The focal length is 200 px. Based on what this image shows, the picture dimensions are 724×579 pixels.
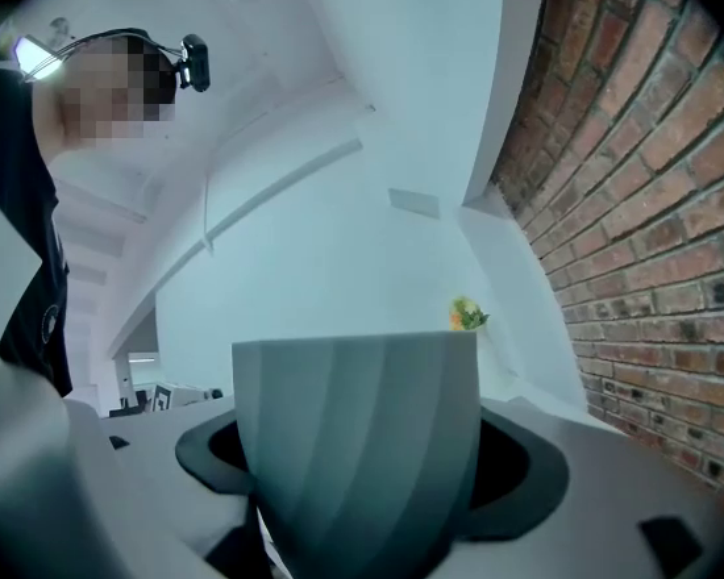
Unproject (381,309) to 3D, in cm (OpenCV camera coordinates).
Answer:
(7.9, 8.5, 81.5)

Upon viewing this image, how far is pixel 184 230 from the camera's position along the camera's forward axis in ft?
4.33

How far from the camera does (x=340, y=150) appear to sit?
1.01 meters

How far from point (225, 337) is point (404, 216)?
1186 millimetres

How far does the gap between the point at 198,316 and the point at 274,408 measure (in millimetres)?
1540

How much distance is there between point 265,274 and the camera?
1020 millimetres

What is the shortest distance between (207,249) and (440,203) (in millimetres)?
1515

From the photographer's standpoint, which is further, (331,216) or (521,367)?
(331,216)

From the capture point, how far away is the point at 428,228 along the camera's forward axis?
0.82m

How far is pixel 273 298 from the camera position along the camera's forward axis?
97.6 centimetres

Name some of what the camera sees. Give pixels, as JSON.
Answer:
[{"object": "cup", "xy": [357, 458]}]

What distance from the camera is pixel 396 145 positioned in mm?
790

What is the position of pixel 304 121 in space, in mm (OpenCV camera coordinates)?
(-408, -1181, 1131)

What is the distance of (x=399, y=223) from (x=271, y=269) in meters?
0.70

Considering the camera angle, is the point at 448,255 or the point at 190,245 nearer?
the point at 448,255

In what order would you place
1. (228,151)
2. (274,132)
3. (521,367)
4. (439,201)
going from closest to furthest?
(521,367), (439,201), (274,132), (228,151)

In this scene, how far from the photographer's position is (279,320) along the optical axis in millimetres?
941

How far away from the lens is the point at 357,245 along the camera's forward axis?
2.952ft
